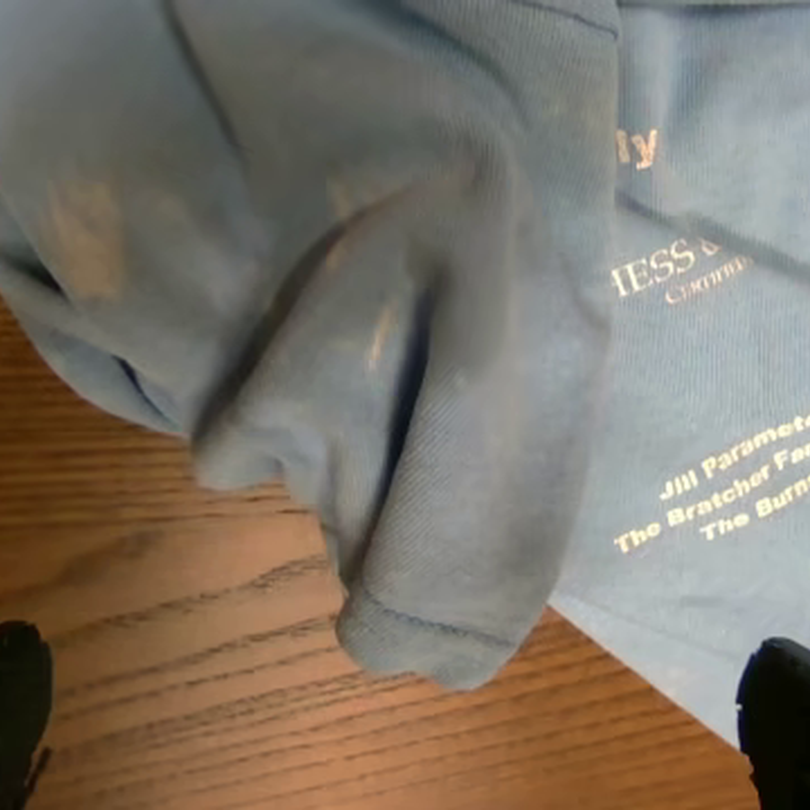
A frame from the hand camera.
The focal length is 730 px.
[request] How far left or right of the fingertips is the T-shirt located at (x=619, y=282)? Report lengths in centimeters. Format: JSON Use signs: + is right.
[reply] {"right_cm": 4.6}
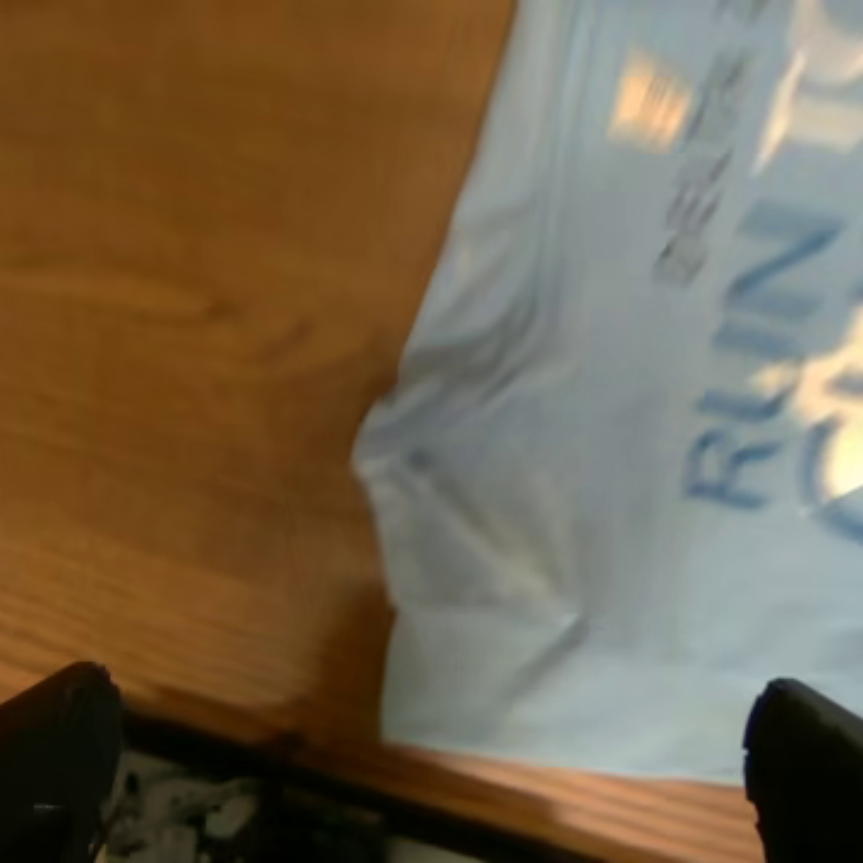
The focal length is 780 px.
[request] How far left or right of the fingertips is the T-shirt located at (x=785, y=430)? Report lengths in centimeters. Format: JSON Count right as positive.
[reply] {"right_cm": 13.2}
